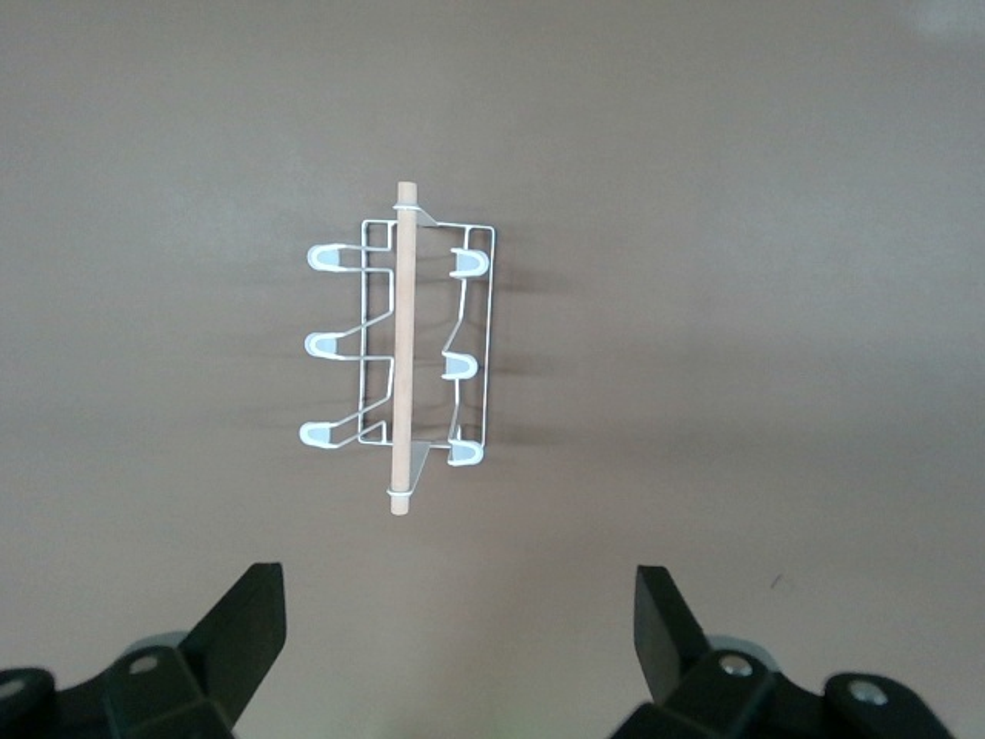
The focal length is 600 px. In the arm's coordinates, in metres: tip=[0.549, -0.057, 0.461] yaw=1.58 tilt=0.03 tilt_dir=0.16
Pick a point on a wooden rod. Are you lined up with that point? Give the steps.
Wooden rod: pixel (405, 188)
Going straight down, the gripper lands at: (485, 383)
Offset right in the image ≈ -0.051 m
Offset up in the image ≈ 0.166 m
Image right, in the arm's axes = (cos(yaw), sin(yaw)) = (cos(1.58), sin(1.58)) = (-0.009, 1.000)
Image up, in the arm's axes = (-sin(yaw), cos(yaw)) = (-1.000, -0.009)
Move = offset right * image right + offset up * image up = -0.051 * (-0.009, 1.000) + 0.166 * (-1.000, -0.009) = (-0.166, -0.052) m
Goal = tip + move = (0.549, -0.057) + (-0.166, -0.052) = (0.383, -0.109) m
Length of the move = sqrt((-0.166)^2 + (-0.052)^2) = 0.174 m
Lined up (within 0.02 m)? 0.174 >= 0.02, so no
